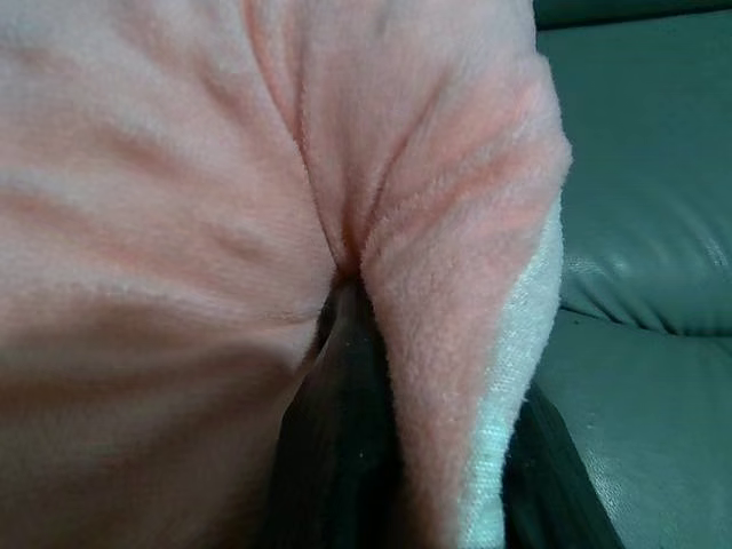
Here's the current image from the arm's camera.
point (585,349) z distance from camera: 0.306 m
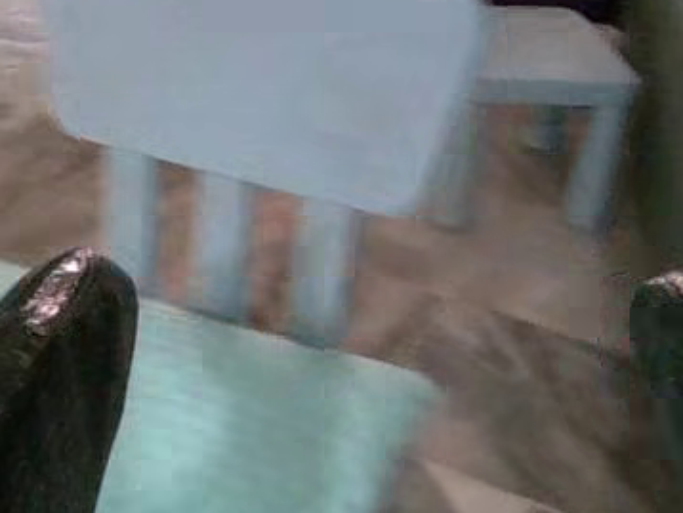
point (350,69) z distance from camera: 0.574 m
